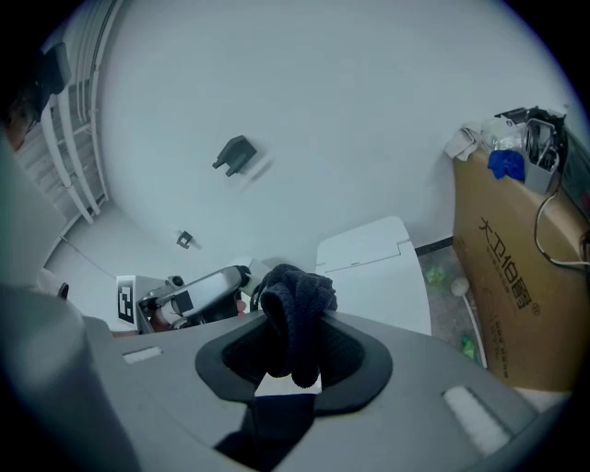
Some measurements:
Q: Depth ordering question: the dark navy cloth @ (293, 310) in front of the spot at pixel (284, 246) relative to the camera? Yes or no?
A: yes
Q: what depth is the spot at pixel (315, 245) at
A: 91.3 centimeters
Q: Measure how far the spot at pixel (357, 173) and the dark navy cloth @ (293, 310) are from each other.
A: 61.2 centimeters
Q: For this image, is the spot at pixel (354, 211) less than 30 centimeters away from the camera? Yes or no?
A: no
